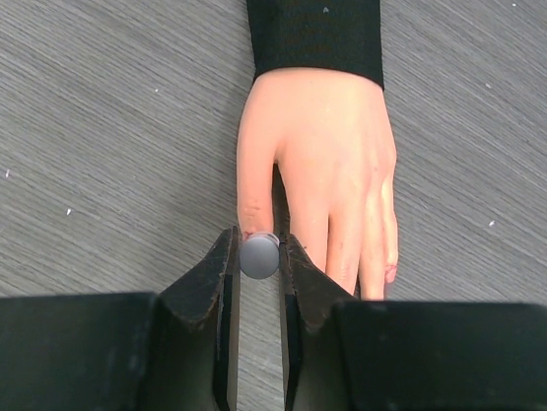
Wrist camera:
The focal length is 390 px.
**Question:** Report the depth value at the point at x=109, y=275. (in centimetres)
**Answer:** 19.5

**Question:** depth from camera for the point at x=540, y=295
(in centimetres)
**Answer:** 24.9

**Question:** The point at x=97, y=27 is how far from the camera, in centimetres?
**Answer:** 20.1

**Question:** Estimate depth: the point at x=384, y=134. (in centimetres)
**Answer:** 19.6

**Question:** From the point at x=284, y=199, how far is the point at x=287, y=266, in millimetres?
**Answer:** 110

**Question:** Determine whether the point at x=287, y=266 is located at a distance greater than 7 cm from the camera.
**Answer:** Yes

